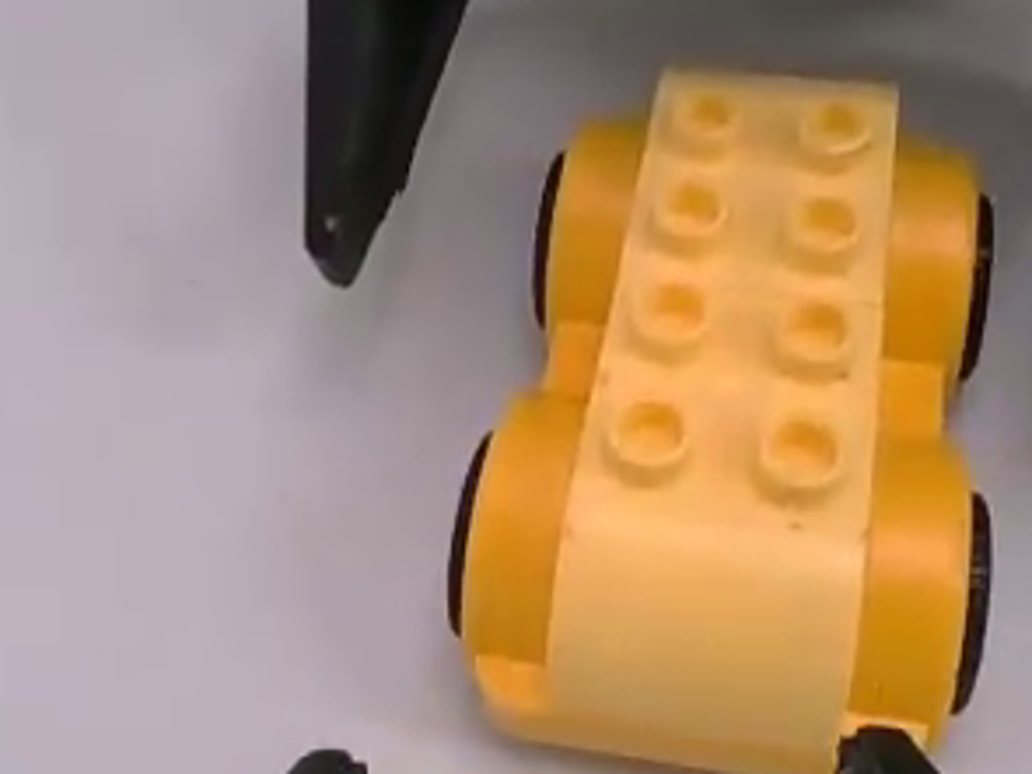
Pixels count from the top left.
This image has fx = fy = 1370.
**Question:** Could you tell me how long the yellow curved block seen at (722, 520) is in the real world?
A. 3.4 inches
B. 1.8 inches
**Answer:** A.

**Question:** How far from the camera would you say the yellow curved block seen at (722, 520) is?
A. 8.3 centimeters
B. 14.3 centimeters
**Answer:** B.

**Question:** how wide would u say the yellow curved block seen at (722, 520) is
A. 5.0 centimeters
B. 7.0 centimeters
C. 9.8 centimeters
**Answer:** A.

